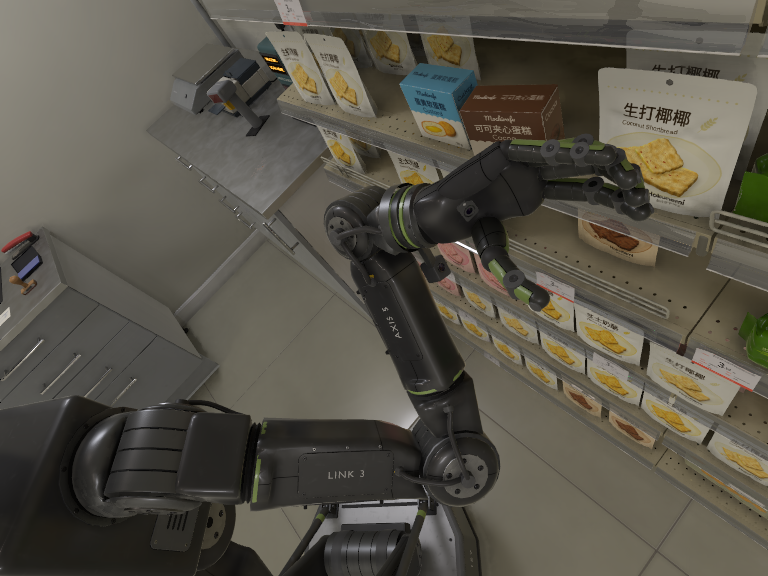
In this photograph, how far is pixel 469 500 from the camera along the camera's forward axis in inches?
18.95

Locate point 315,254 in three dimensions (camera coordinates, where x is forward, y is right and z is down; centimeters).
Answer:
(148.1, -23.5, -11.5)

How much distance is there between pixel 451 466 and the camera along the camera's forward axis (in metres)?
0.468

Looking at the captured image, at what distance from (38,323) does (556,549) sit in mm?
1953

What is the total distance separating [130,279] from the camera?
2332 mm

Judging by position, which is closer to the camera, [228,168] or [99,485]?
[99,485]

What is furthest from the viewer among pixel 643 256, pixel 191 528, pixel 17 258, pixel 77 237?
pixel 77 237

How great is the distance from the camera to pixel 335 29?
0.868 meters

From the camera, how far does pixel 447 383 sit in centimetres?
46.1

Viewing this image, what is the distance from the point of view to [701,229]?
0.422 metres

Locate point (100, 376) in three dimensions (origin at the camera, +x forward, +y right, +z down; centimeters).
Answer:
(186.3, -122.2, 38.1)

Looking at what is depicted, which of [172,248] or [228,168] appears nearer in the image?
[228,168]

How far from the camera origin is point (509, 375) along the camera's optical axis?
1623 millimetres

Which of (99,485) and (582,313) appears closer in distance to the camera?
(99,485)

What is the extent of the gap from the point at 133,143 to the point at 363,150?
154.8 centimetres

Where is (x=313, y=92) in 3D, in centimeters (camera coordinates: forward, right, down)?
(87.2, -14.2, -39.4)

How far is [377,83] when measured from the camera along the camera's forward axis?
0.839 meters

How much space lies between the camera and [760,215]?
38.6 centimetres

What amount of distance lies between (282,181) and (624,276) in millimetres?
981

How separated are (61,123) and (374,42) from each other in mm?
1758

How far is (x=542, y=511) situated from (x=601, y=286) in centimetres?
100.0

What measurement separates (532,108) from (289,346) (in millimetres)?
1884

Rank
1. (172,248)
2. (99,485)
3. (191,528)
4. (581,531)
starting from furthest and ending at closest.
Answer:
(172,248), (581,531), (191,528), (99,485)
